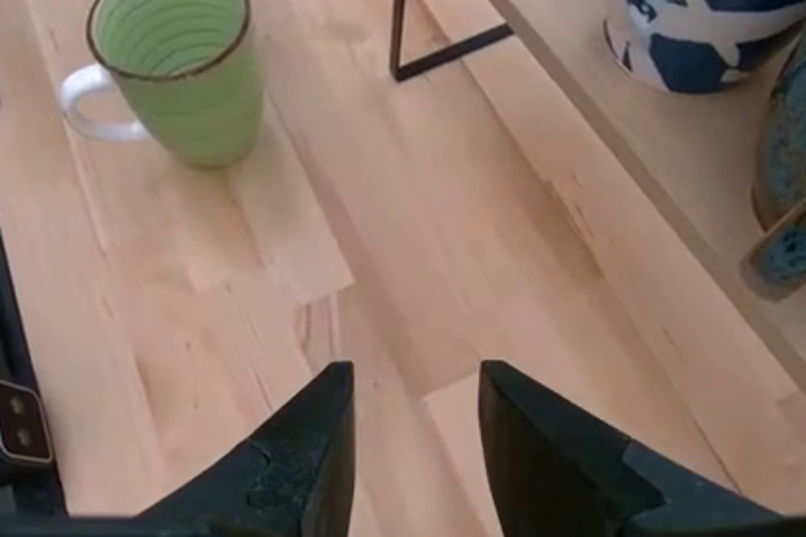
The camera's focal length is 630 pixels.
Along the camera's viewing axis, the green mug located at (174, 51) is 0.381 m out.
To be aimed dead at the green mug located at (174, 51), I should move in my camera view up.
To grasp the green mug located at (174, 51), the jaws have to slide left.
